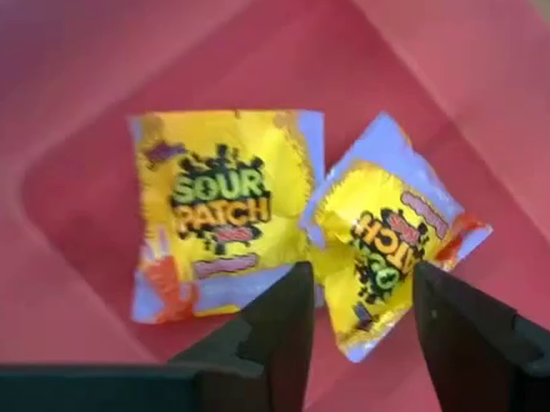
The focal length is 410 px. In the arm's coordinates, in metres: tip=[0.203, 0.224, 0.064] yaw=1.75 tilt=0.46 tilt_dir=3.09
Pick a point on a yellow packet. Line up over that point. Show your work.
Yellow packet: at (381, 250)
Spot straight below the gripper: (341, 270)
Error right in the image ≈ 0.016 m
Error up in the image ≈ 0.008 m
Image right, in the arm's axes = (cos(yaw), sin(yaw)) = (cos(1.75), sin(1.75)) = (-0.178, 0.984)
Image up, in the arm's axes = (-sin(yaw), cos(yaw)) = (-0.984, -0.178)
Move = error right × image right + error up × image up = 0.016 × (-0.178, 0.984) + 0.008 × (-0.984, -0.178) = (-0.011, 0.014) m
New position = tip + move = (0.203, 0.224) + (-0.011, 0.014) = (0.192, 0.238) m
Distance to move = √((-0.011)² + 0.014²) = 0.018 m
Lined up already (within 0.02 m)? 0.018 < 0.02, so yes
